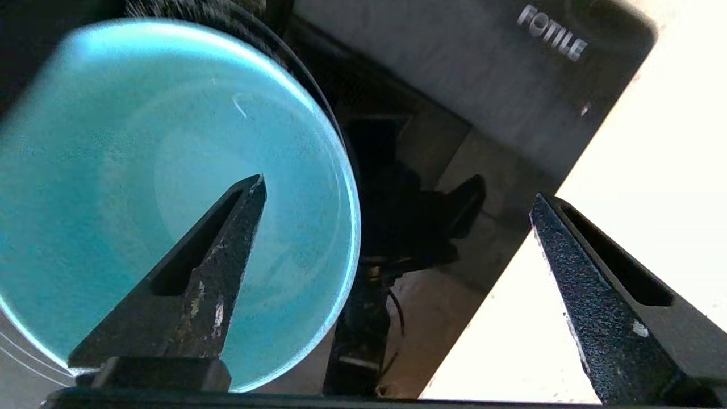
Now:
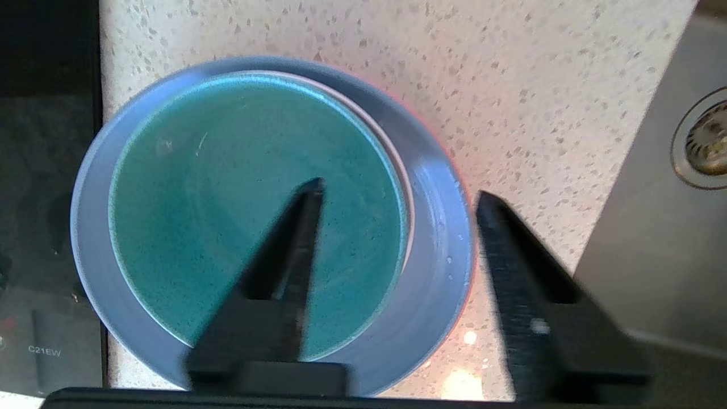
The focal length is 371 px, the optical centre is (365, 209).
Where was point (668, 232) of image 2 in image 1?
out of view
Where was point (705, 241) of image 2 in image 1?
out of view
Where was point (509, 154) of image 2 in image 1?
out of view
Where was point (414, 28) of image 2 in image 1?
out of view
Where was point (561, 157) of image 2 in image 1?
out of view
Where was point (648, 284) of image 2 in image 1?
out of view
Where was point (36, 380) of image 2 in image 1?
out of view
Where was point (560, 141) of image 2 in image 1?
out of view
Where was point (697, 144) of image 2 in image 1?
out of view
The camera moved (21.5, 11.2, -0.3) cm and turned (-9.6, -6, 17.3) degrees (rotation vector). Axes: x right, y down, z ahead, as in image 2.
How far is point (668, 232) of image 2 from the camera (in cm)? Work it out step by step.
In image 1: out of view, so can't triangulate
Estimated depth ≈ 45.5 cm
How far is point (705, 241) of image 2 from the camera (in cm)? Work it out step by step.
In image 1: out of view, so can't triangulate
Estimated depth ≈ 46.0 cm
